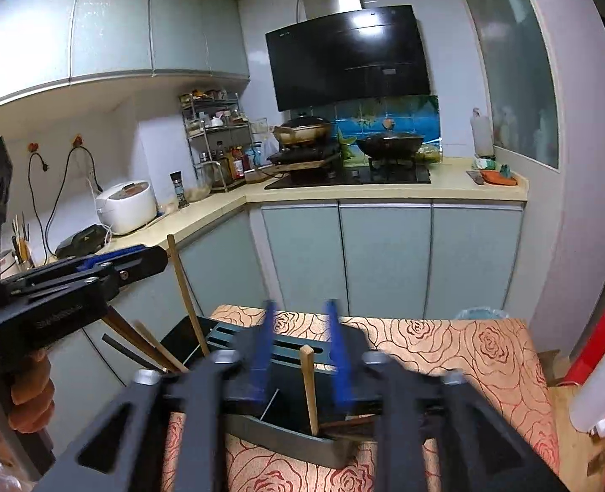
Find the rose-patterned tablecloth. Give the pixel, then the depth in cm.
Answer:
(430, 348), 36.7 cm

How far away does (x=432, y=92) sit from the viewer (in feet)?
3.550

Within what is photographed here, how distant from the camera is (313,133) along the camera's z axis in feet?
3.720

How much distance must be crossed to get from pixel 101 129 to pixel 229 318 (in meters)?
1.292

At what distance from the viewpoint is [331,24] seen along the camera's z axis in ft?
3.274

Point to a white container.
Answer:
(603, 382)

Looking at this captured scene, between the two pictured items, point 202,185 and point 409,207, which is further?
point 202,185

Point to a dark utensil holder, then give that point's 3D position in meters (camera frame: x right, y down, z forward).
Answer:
(287,441), at (-0.015, 0.195, 0.205)

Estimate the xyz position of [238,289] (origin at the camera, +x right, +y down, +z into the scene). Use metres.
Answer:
(-0.296, 0.203, 1.166)

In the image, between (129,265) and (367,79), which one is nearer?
(129,265)

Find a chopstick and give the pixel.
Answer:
[310,390]

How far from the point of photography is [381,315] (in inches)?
46.10

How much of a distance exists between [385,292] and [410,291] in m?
0.114

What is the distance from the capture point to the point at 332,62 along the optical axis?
1.114 metres

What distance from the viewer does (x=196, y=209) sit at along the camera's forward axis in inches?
43.17

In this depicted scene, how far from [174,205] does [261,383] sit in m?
1.257

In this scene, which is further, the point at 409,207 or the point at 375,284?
the point at 375,284

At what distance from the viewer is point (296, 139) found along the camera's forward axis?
3.766 feet

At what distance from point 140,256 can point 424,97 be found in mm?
1466

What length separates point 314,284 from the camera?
1250mm

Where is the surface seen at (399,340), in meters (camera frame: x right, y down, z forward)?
(0.165, 0.161, 0.402)

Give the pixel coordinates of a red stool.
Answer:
(599, 348)
